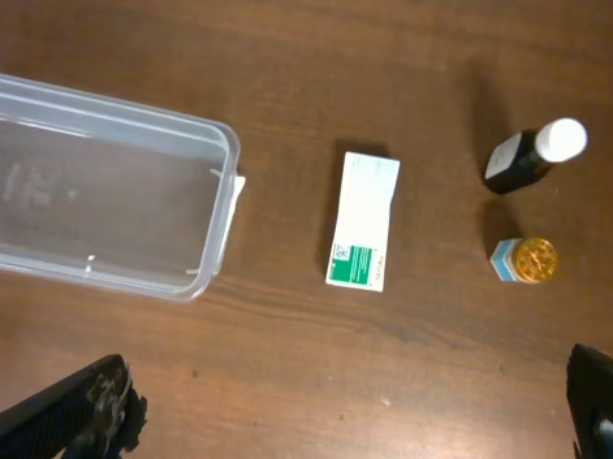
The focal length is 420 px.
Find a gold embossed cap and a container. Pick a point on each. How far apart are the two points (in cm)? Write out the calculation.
Gold embossed cap: pixel (534, 256), depth ≈ 36.7 cm
Container: pixel (77, 180), depth ≈ 39.4 cm
Difference across the image ≈ 42.1 cm
Depth difference = 39.4 - 36.7 = 2.7 cm
Distance = √(difference across the image² + depth difference²) = √(42.1² + 2.7²) = 42.2 cm
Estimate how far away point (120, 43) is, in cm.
41.4
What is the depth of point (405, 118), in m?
0.43
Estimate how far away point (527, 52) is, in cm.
44.9
